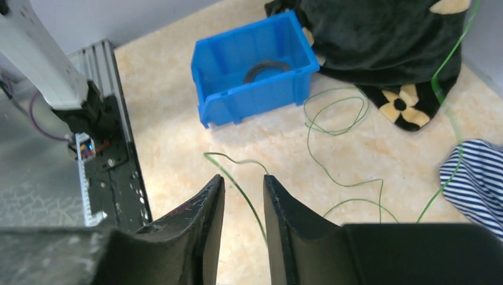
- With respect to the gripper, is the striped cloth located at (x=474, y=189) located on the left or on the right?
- right
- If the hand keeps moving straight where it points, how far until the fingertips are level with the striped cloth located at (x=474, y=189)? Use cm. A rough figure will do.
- around 12cm
